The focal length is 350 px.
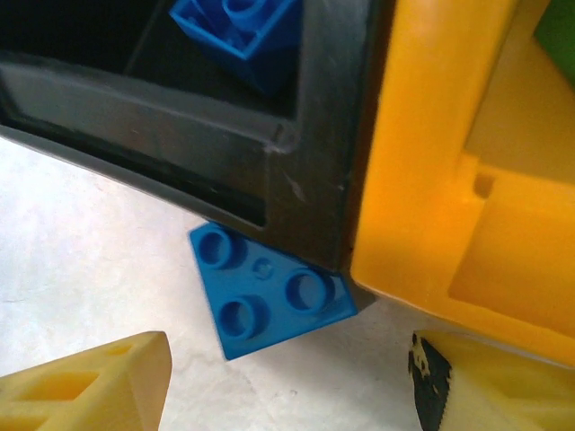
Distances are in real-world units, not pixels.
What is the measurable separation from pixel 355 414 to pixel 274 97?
0.10 metres

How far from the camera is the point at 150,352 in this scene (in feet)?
0.26

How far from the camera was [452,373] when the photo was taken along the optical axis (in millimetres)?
70

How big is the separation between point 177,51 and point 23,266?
119 millimetres

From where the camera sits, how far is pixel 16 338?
15.5 centimetres

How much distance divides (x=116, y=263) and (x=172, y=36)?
0.10 m

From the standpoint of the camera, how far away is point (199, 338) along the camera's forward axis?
0.408 ft

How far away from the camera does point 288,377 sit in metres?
0.11

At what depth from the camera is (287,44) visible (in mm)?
106

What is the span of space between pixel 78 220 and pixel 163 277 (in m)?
0.05

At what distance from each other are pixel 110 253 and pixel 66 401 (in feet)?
0.30

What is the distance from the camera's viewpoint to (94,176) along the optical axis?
153mm

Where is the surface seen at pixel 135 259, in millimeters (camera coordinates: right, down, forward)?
(-59, 17, 139)

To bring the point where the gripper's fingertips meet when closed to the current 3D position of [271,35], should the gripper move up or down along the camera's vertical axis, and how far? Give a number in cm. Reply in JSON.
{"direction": "up", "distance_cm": 8.6}

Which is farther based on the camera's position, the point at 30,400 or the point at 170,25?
the point at 170,25

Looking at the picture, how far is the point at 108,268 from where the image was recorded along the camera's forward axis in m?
0.14

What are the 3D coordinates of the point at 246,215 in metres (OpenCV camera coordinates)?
(-0.007, 0.000, 0.069)

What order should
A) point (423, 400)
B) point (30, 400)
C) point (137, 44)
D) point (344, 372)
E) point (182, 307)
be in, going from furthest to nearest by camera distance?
1. point (137, 44)
2. point (182, 307)
3. point (344, 372)
4. point (423, 400)
5. point (30, 400)

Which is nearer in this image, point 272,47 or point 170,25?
point 272,47

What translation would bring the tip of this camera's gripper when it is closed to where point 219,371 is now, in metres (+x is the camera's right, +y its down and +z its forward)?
(-0.023, 0.018, 0.027)

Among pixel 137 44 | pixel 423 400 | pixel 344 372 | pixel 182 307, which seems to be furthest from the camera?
pixel 137 44

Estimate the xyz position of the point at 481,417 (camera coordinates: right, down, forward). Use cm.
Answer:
(3.4, 3.5, 6.0)

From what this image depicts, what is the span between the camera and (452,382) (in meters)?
0.07

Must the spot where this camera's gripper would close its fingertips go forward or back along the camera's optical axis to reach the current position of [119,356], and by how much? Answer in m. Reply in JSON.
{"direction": "back", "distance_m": 0.018}

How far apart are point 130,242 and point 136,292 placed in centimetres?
2.0

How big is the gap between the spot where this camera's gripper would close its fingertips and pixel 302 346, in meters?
0.02

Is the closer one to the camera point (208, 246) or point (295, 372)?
point (208, 246)
